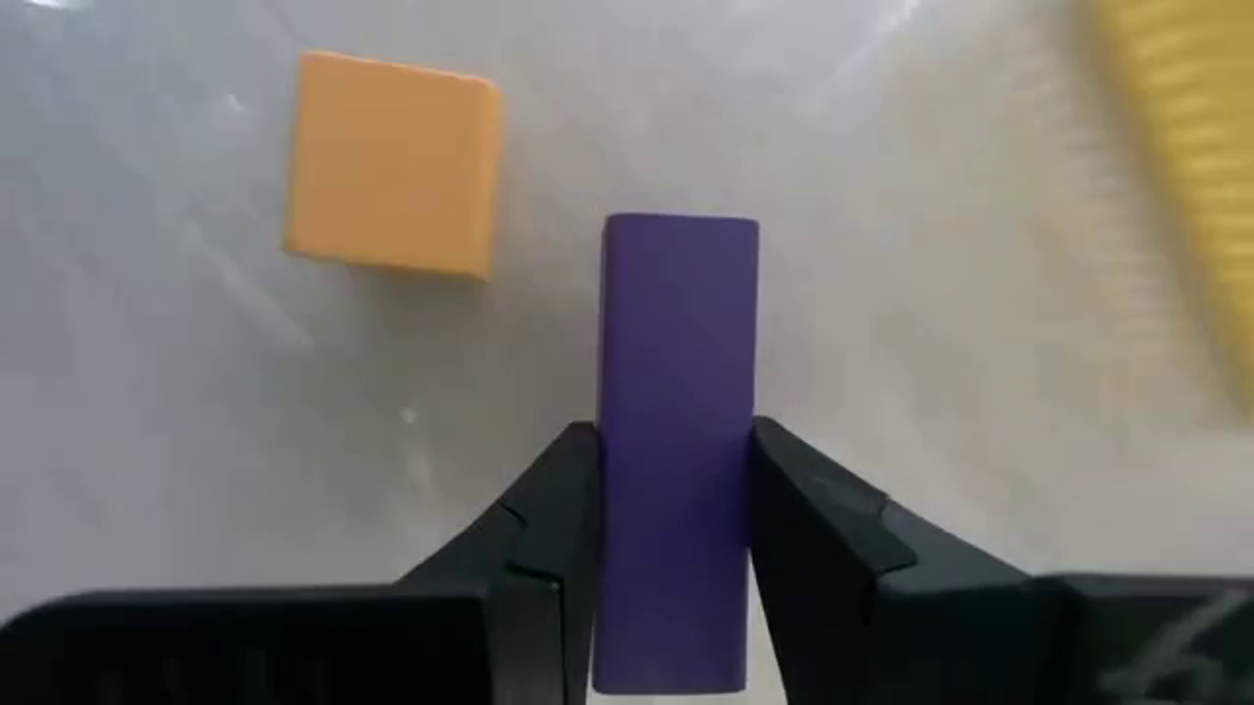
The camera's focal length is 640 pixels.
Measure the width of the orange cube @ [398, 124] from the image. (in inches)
about 1 inch

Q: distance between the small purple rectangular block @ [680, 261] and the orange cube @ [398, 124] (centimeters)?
about 5 centimeters

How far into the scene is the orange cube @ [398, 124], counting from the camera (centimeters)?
about 9 centimeters

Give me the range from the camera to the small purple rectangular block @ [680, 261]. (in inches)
about 4 inches

